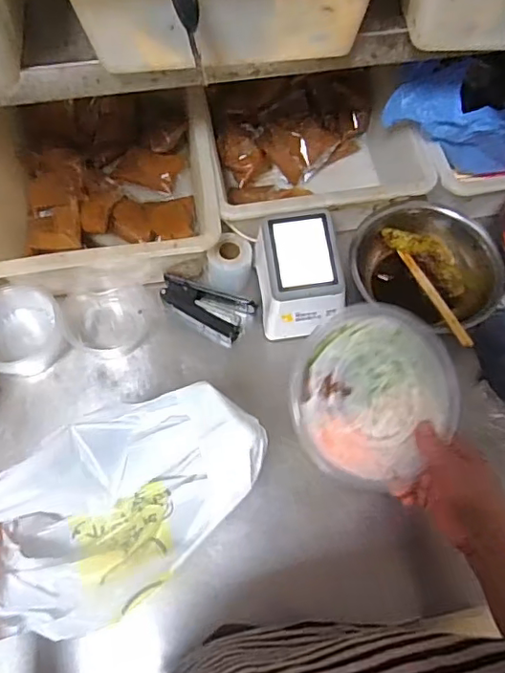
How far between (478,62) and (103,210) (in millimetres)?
559

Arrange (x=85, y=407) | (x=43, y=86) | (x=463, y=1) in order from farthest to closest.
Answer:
(x=85, y=407) → (x=43, y=86) → (x=463, y=1)

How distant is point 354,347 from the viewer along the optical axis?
537mm

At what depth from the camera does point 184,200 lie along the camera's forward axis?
2.486ft

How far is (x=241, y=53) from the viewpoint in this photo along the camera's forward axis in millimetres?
470

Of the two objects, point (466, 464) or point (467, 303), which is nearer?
point (466, 464)

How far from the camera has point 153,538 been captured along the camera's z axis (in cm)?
51.2

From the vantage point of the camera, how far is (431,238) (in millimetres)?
736

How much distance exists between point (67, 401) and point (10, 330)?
10.8 cm

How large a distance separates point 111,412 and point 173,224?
0.304 m

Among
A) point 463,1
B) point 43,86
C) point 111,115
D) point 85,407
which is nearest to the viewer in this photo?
point 463,1

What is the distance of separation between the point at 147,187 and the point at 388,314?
1.315 feet

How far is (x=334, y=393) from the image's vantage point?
1.689ft

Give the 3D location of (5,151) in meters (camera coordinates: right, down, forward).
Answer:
(-0.326, -0.246, 0.739)

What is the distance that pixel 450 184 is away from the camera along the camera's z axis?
26.67 inches

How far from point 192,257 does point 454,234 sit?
33.7cm

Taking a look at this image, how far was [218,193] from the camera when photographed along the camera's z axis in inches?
25.88

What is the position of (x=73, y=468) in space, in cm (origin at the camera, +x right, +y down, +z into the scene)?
(-15.8, 11.5, 51.5)

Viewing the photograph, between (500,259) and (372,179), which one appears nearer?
(500,259)

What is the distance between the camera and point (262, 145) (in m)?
0.788

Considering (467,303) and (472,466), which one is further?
(467,303)

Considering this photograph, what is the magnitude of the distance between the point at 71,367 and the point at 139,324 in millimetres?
94

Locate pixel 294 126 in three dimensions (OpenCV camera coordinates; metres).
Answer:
(0.058, -0.291, 0.758)
